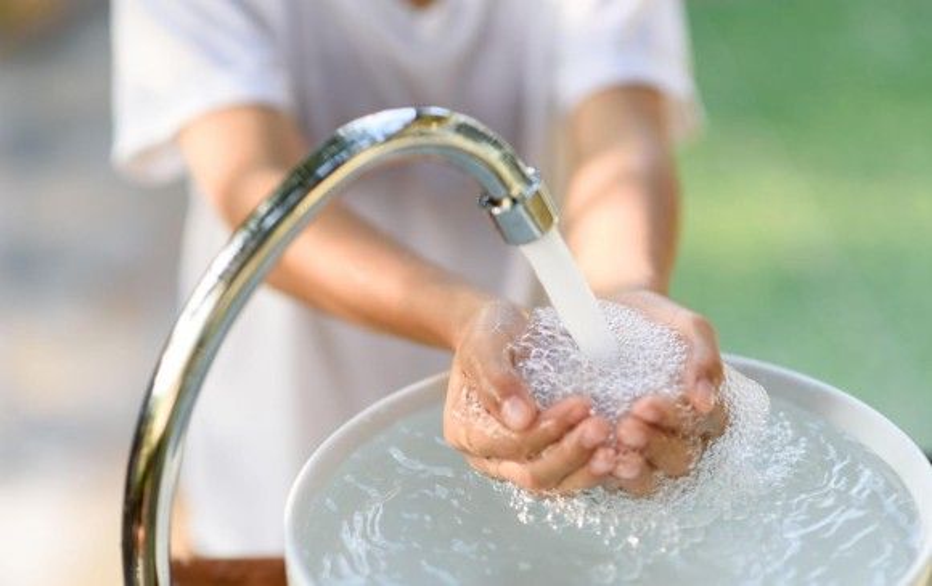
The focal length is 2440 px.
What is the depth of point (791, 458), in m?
1.315
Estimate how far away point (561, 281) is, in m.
1.262
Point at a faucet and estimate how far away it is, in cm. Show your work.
Pixel: (251, 268)
Opposite edges: (122, 561), (460, 114)
Apparent size = √((460 − 122)² + (561 − 114)²) = 560 px
True size ≈ 26.0 cm
Depth = focal length × true size ÷ apparent size = 2440 × 26.0 ÷ 560 = 113.3 cm
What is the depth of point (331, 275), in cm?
163.8
